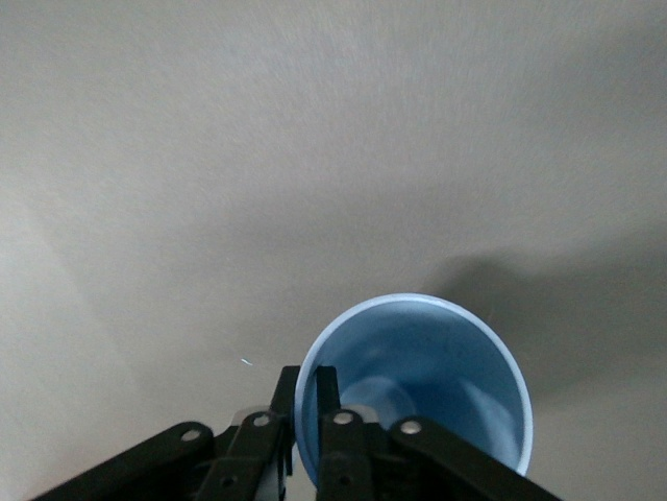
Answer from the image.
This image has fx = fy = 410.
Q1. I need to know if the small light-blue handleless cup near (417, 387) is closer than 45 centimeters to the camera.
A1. Yes

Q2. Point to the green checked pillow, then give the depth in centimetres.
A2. There isn't a green checked pillow in this view.

